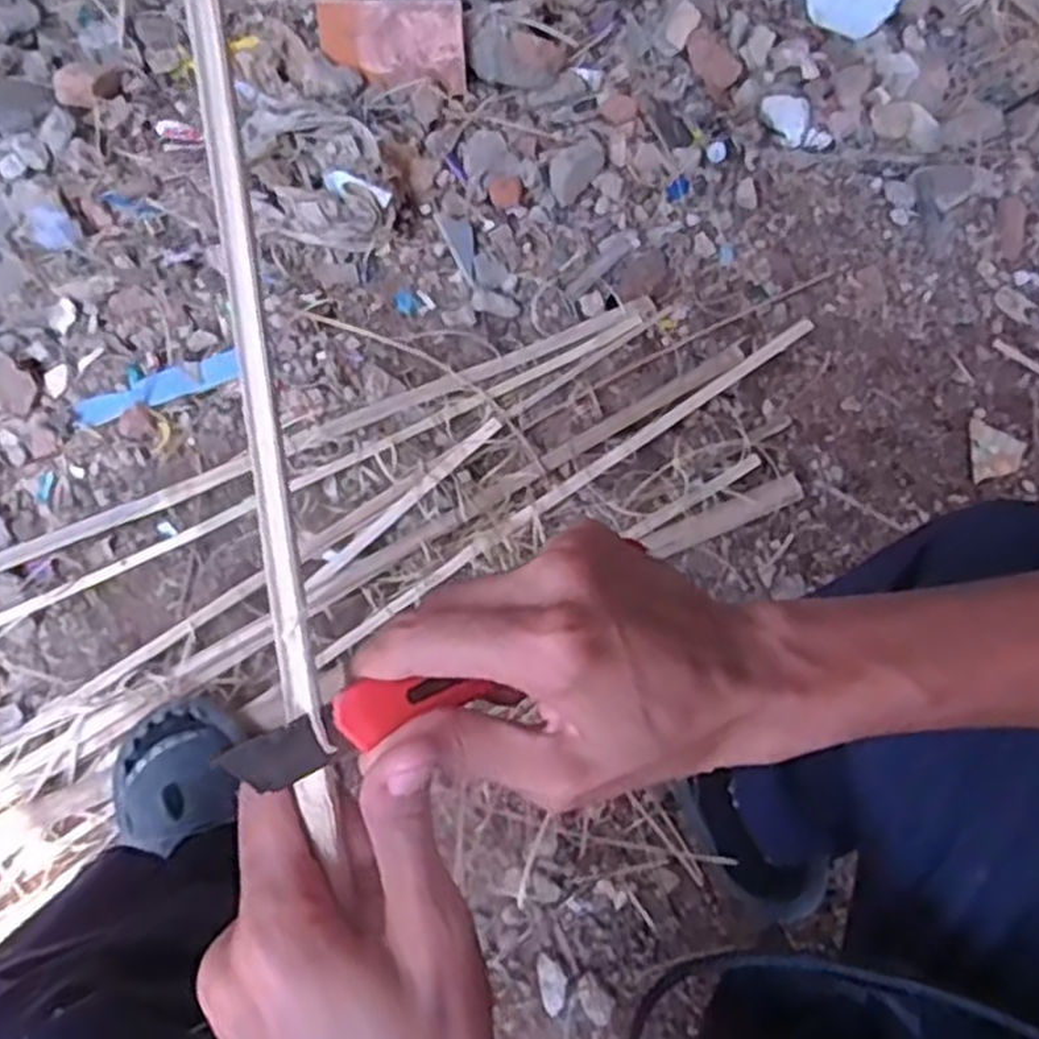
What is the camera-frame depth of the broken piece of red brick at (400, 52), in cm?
127.1
